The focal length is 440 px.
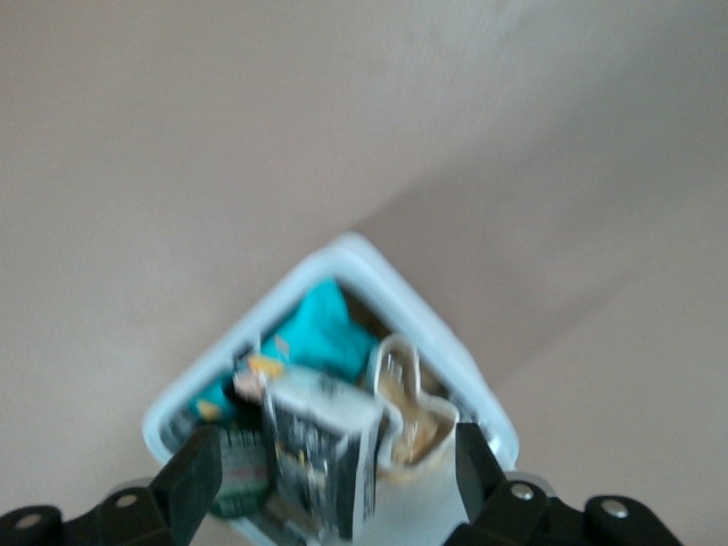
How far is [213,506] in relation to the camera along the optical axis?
0.757 ft

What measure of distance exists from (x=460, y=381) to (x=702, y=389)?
0.795ft

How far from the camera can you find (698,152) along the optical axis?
295 mm

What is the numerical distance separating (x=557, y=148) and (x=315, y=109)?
0.548 ft

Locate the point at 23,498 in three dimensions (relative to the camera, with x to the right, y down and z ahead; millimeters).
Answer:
(-300, 196, 382)

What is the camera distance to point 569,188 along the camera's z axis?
11.95 inches

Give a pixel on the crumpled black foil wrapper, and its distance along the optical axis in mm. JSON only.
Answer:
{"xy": [313, 449], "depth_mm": 197}

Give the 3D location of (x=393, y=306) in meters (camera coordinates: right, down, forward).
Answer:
(0.012, 0.015, 0.206)

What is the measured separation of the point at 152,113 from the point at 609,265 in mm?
340

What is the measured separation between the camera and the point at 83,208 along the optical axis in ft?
1.056

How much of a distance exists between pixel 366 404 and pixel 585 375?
21.2 cm

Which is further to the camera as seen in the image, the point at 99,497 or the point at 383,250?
the point at 99,497

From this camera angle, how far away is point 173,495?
11.5 cm

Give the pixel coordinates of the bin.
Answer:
(340,251)

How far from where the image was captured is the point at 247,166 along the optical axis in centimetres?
31.0

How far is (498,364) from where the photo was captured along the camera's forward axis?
33.4 centimetres

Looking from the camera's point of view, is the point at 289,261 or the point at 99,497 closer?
the point at 289,261

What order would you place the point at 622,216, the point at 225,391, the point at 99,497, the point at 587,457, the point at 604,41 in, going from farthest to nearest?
the point at 99,497 → the point at 587,457 → the point at 622,216 → the point at 604,41 → the point at 225,391

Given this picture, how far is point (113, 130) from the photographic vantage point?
1.012ft
